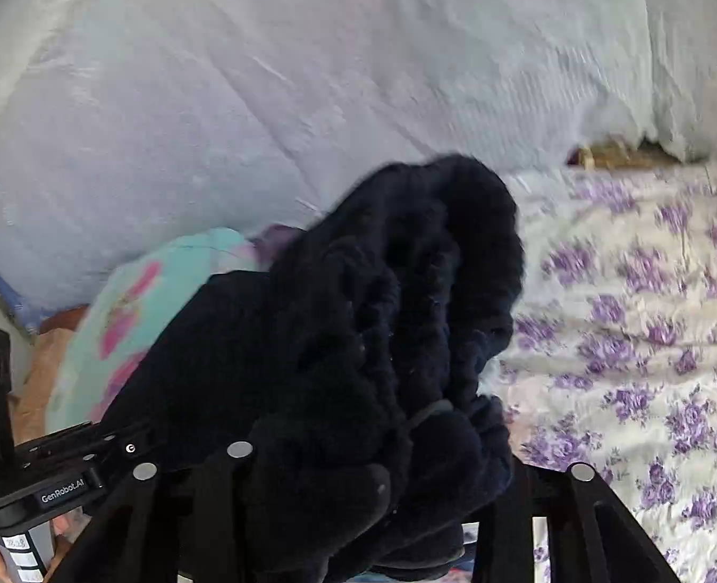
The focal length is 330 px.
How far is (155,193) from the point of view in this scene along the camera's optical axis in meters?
0.433

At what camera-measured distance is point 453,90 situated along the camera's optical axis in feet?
0.880

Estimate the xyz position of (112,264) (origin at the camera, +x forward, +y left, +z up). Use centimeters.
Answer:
(56.9, 53.8, 6.7)

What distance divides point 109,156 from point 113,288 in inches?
9.83

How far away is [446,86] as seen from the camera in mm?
268

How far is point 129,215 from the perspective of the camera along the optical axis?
18.25 inches

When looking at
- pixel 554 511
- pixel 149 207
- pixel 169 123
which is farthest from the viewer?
pixel 149 207

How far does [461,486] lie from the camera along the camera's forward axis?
0.065 meters

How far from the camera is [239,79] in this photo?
310 mm

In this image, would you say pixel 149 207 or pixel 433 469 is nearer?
pixel 433 469

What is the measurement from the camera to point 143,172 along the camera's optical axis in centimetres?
40.1

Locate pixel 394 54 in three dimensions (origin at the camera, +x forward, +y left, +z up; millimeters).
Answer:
(259, -34, 233)

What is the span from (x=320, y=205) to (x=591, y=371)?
0.391 m

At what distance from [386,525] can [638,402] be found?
0.302 meters

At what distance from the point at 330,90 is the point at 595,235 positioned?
1.041 feet

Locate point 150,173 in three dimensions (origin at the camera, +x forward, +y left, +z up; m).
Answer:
(0.404, 0.317, 0.183)

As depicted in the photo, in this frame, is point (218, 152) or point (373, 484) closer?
point (373, 484)

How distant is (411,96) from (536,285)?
8.97 inches

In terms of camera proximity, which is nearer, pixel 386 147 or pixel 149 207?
pixel 386 147

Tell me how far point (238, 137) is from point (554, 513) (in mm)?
455

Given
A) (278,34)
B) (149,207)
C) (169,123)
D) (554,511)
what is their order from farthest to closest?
1. (149,207)
2. (169,123)
3. (278,34)
4. (554,511)

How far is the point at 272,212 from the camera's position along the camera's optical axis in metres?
0.472

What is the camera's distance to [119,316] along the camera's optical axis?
0.410 metres
